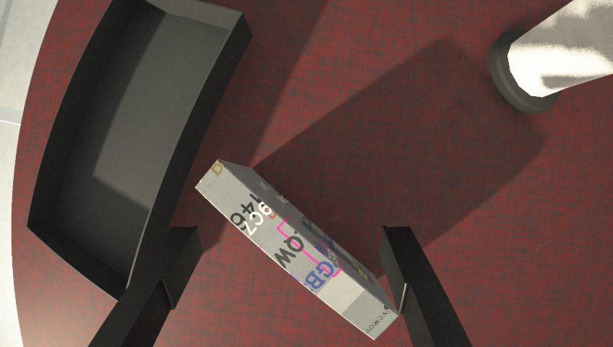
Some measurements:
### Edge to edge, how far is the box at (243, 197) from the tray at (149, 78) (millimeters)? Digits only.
46

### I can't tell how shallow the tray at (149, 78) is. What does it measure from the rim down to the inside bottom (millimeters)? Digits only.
42

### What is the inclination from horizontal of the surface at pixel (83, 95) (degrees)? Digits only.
90

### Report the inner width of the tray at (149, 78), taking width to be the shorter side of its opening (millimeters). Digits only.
144

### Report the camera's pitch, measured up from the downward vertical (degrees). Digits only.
3

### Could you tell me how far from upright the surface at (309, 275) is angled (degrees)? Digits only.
90

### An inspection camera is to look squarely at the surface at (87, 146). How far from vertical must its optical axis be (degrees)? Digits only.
0

